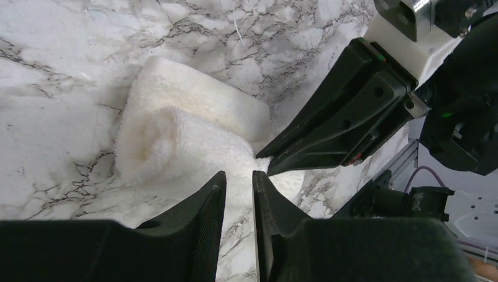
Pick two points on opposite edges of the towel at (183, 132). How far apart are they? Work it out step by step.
True size ≈ 11.8 cm
Opposite edges: (123, 114), (270, 160)
Apparent size = √((270 - 123)² + (160 - 114)²) = 154 px
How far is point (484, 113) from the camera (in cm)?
22.8
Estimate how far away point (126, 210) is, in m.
0.199
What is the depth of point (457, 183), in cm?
69.6
